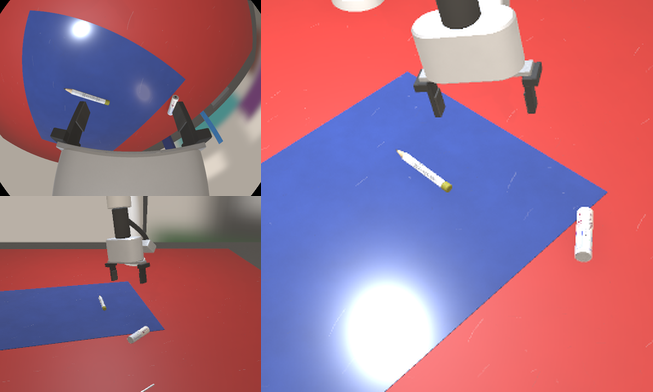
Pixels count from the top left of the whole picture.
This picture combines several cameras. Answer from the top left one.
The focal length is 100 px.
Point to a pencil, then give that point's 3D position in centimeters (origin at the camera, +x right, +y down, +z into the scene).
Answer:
(88, 96), at (-8.1, -0.3, 17.4)

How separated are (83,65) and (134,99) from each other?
5.05 inches

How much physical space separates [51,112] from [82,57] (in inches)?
6.83

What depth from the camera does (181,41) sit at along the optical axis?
0.14 m

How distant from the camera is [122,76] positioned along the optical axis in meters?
0.17

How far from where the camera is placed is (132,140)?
37.3cm

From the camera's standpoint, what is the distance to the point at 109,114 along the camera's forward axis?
23.3 centimetres

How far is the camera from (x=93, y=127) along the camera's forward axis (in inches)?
10.23

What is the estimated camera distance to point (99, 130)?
0.28m

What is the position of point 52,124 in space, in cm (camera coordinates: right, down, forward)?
(-23.8, 8.0, 21.9)

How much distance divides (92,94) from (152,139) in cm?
36.1

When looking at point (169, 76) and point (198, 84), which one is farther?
point (198, 84)

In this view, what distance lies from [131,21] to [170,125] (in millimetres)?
364

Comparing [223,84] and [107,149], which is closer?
[223,84]

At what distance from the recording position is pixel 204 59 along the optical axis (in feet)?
0.58

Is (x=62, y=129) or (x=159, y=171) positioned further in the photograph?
(x=62, y=129)

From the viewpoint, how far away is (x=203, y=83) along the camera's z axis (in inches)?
9.15

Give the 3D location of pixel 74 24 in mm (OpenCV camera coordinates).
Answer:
(-80, -105, 93)

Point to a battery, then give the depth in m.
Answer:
(172, 104), 0.235 m
